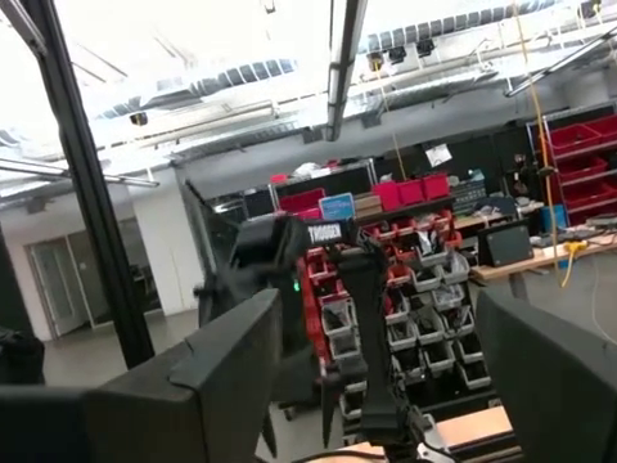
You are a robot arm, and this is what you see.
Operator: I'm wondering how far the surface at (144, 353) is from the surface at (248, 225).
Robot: 299 millimetres
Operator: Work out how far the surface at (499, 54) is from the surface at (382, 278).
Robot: 4954 millimetres
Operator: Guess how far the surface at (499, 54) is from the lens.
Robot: 4650 millimetres
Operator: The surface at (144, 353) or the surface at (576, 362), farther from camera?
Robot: the surface at (144, 353)
